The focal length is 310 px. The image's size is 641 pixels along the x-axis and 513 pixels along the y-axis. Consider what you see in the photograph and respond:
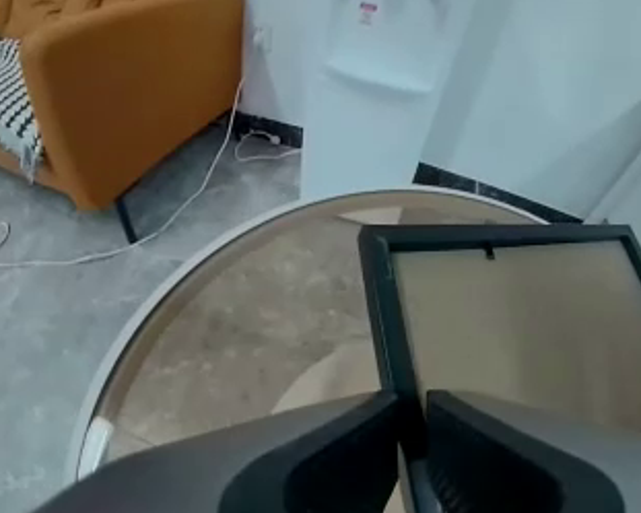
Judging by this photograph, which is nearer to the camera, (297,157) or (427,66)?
(427,66)

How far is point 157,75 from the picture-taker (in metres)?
0.687

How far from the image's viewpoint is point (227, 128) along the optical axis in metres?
1.195

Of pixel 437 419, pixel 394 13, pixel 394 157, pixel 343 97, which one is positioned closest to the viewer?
pixel 437 419

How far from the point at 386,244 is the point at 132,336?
19.3 cm

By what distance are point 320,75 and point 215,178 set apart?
1.823 feet

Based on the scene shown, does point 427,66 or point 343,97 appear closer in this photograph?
point 427,66

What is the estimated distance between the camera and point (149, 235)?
0.877 metres

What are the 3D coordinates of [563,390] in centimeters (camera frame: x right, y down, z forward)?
(10.4, 6.3, 10.4)

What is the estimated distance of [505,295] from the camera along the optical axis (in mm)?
118

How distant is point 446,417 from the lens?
86 millimetres

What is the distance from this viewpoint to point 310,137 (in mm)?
754

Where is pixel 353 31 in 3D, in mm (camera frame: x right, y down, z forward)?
(45, -464, 557)

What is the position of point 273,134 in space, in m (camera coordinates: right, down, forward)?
(-0.196, -0.465, 1.181)

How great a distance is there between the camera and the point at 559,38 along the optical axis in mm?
571

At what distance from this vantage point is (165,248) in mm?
858

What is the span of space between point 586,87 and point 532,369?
1.019 m

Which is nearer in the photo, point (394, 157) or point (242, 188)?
point (394, 157)

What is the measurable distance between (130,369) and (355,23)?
0.673 meters

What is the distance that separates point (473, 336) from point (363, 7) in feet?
2.193

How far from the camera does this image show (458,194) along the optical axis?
0.336 m

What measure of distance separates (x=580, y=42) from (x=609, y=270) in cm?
92.5

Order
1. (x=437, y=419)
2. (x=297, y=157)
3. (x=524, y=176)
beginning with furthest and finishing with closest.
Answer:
(x=297, y=157) > (x=524, y=176) > (x=437, y=419)
